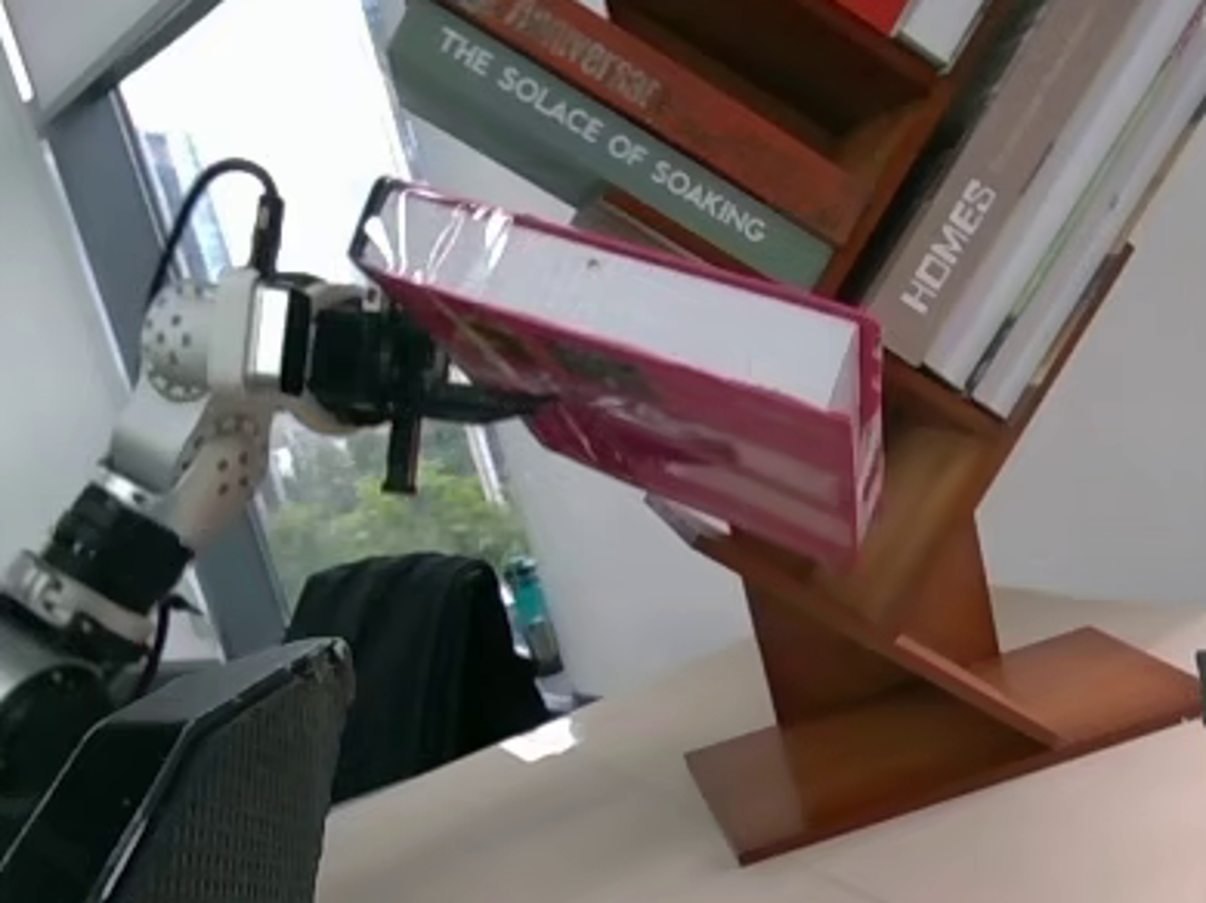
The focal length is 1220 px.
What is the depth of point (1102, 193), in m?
0.557
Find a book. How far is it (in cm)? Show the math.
Location: (468, 85)
Edges: (394, 40), (810, 283)
Span in the image = √((810 - 394)² + (283 - 40)²) = 482 px
True span ≈ 20.0 cm
Distance from the camera = focal length × true span / span in the image = 1220 × 20.0 / 482 = 50.6 cm
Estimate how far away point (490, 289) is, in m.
0.410
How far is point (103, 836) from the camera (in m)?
0.067
